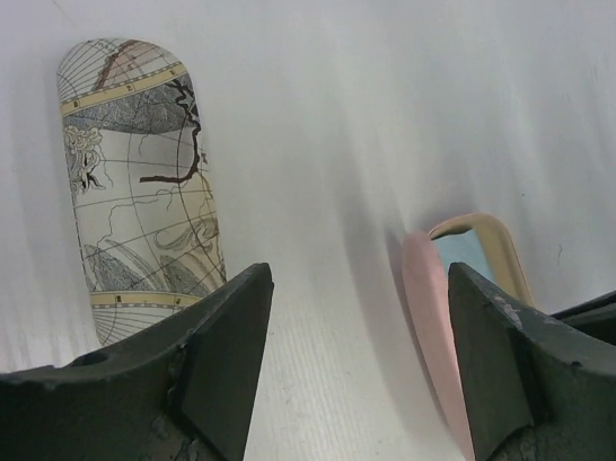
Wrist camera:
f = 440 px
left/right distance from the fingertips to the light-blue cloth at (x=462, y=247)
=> right by 0.065 m
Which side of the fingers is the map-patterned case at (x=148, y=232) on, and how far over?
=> left by 0.095 m
